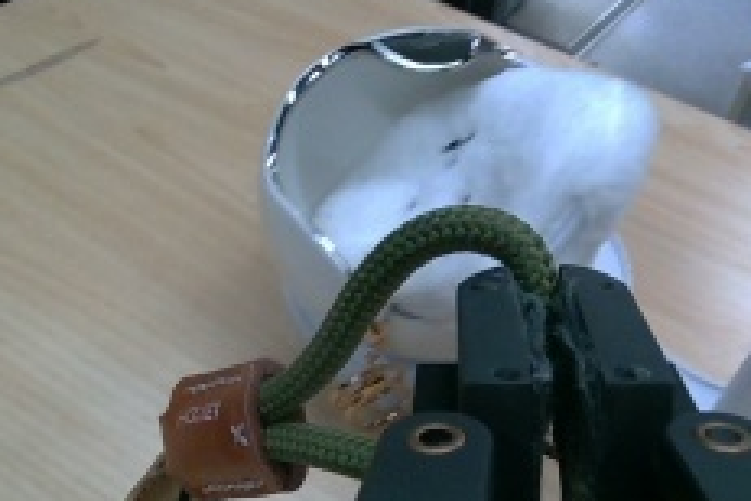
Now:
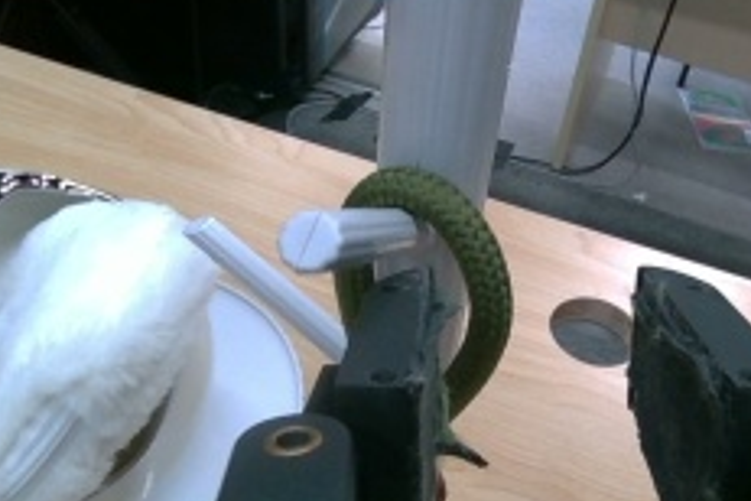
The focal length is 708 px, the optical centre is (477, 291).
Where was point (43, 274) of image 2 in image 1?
[534, 111]
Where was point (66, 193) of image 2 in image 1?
[503, 56]
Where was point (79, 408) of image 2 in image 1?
[590, 211]
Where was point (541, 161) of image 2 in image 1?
hidden
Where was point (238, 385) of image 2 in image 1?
hidden
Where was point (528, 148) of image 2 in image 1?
hidden
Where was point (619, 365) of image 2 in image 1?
out of view
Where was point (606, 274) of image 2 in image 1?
out of view
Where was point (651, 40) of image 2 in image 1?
out of view
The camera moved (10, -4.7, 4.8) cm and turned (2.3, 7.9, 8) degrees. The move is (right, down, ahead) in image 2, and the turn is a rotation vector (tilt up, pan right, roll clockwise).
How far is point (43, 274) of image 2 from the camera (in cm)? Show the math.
Match in image 1: (534, 111)
Lens distortion: small
Corrected for the turn = (534, 111) rotated by (-2.3, -7.9, -8) degrees = (413, 141)
Disparity in x = 413 − 43 = 370 px
Pixels from centre = 413 − 477 = -64 px
Depth = (focal length × move right − pixels from centre × move ahead) / disparity = (708 × 10 − (-64) × 4.8) / 370 = (7080 − (-307.2)) / 370 = 7387.2 / 370 = 20.0 cm
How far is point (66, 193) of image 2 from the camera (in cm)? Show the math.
Match in image 1: (503, 56)
Lens distortion: small
Corrected for the turn = (503, 56) rotated by (-2.3, -7.9, -8) degrees = (375, 91)
Disparity in x = 375 − 66 = 309 px
Pixels from centre = 375 − 477 = -102 px
Depth = (focal length × move right − pixels from centre × move ahead) / disparity = (708 × 10 − (-102) × 4.8) / 309 = (7080 − (-489.6)) / 309 = 7569.6 / 309 = 24.5 cm
